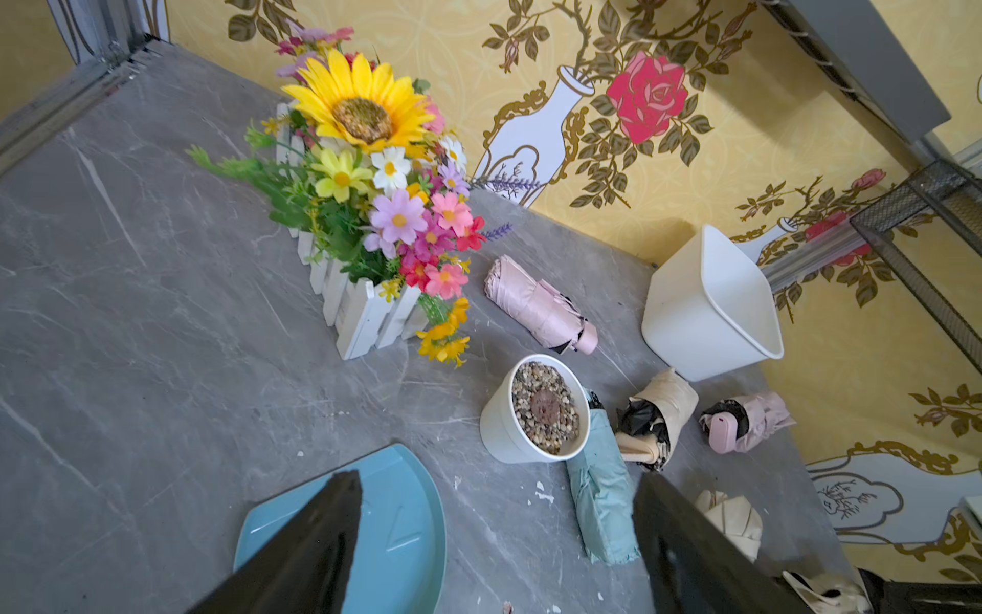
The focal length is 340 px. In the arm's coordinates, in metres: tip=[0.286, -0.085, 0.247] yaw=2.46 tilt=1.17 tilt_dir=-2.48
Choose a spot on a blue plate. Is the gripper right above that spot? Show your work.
Blue plate: at (400, 551)
Going straight down, the gripper lands at: (348, 543)
Gap right in the image ≈ 0.040 m
Gap up in the image ≈ -0.005 m
Image right, in the arm's axes = (cos(yaw), sin(yaw)) = (cos(2.46), sin(2.46)) = (-0.777, 0.630)
Image up, in the arm's axes = (-sin(yaw), cos(yaw)) = (-0.630, -0.777)
Move = gap right × image right + gap up × image up = 0.040 × (-0.777, 0.630) + (-0.005) × (-0.630, -0.777) = (-0.028, 0.029) m
Target = tip + move = (0.286, -0.085) + (-0.028, 0.029) = (0.258, -0.056) m
Distance to move = √((-0.028)² + 0.029²) = 0.040 m
Lined up (within 0.02 m)? 0.040 ≥ 0.02, so no
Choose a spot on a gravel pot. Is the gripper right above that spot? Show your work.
Gravel pot: at (506, 440)
Going straight down, the gripper lands at: (348, 543)
Gap right in the image ≈ 0.112 m
Gap up in the image ≈ 0.073 m
Image right, in the arm's axes = (cos(yaw), sin(yaw)) = (cos(2.46), sin(2.46)) = (-0.777, 0.630)
Image up, in the arm's axes = (-sin(yaw), cos(yaw)) = (-0.630, -0.777)
Move = gap right × image right + gap up × image up = 0.112 × (-0.777, 0.630) + 0.073 × (-0.630, -0.777) = (-0.133, 0.014) m
Target = tip + move = (0.286, -0.085) + (-0.133, 0.014) = (0.153, -0.071) m
Distance to move = √((-0.133)² + 0.014²) = 0.134 m
Lined up (within 0.02 m)? 0.134 ≥ 0.02, so no
